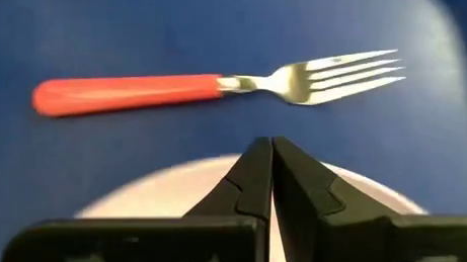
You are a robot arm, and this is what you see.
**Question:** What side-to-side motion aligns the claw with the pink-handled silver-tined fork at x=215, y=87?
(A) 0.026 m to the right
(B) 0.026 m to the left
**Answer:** (B) 0.026 m to the left

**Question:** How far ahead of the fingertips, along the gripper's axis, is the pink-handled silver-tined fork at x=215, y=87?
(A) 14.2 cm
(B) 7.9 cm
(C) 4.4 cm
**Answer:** (B) 7.9 cm

